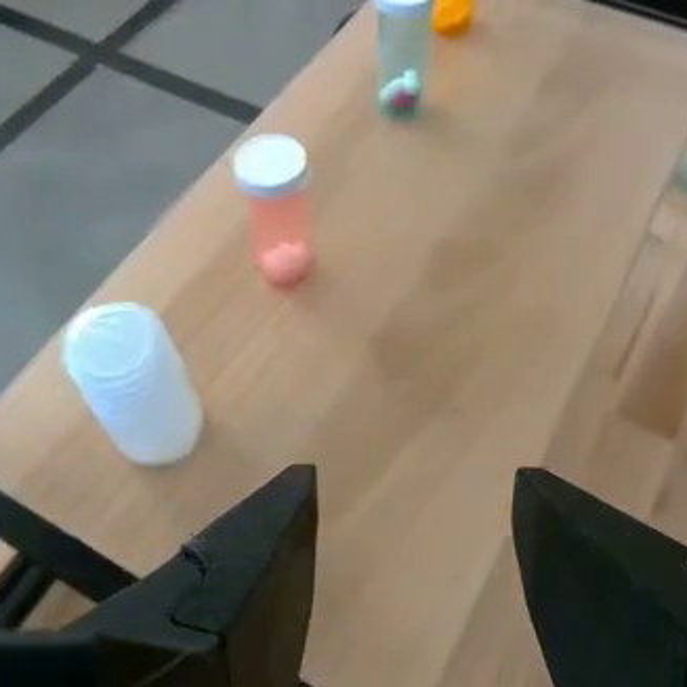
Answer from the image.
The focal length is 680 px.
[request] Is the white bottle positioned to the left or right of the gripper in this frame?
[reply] left
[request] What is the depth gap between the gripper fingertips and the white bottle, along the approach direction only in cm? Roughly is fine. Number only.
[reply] 10
